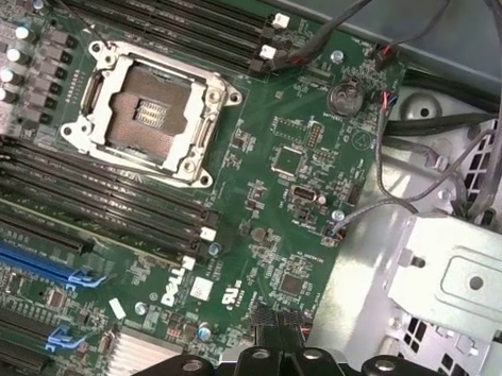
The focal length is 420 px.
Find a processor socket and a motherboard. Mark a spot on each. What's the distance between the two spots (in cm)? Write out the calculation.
Processor socket: at (152, 105), depth ≈ 26.7 cm
Motherboard: at (131, 187), depth ≈ 26.8 cm
Offset across the image ≈ 5.4 cm
Depth offset = 26.8 − 26.7 = 0.1 cm
Total distance = √(offset across the image² + depth offset²) = √(5.4² + 0.1²) = 5.4 cm
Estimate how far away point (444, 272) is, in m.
0.189
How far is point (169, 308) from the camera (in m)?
0.274
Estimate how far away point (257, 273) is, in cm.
27.2
